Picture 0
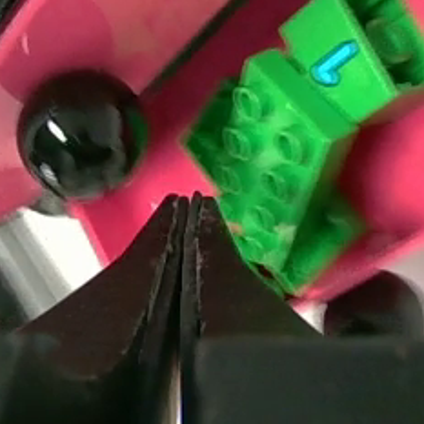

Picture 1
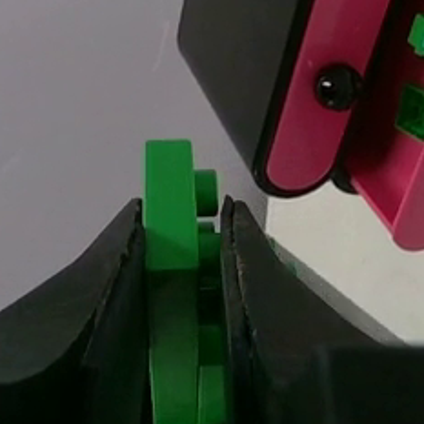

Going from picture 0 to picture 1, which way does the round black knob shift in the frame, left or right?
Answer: right
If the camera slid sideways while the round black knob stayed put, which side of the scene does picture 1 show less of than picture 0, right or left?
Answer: right
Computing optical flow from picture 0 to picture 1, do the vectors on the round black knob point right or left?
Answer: right
